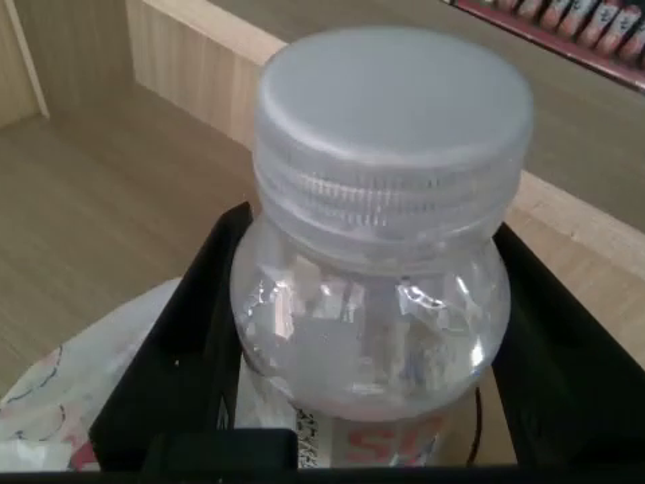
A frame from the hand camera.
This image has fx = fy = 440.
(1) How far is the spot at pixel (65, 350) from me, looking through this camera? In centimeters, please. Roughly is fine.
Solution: 30
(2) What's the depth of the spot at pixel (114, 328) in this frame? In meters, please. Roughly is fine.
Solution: 0.32
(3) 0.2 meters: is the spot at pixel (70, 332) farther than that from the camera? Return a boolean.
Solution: True
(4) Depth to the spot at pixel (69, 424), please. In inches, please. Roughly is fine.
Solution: 11
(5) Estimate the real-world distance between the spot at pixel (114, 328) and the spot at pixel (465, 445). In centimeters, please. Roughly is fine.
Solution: 30
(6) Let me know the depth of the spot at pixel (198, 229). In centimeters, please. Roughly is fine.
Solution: 45
